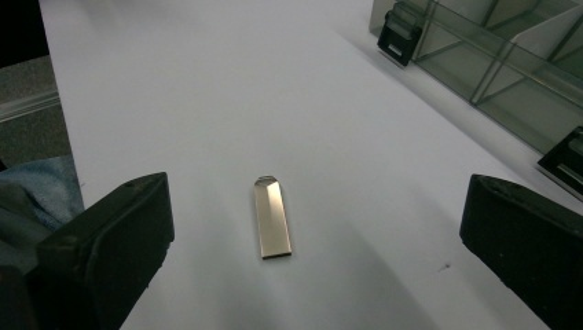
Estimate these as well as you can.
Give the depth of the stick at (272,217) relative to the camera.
13.2 centimeters

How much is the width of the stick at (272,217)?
1.2 centimeters

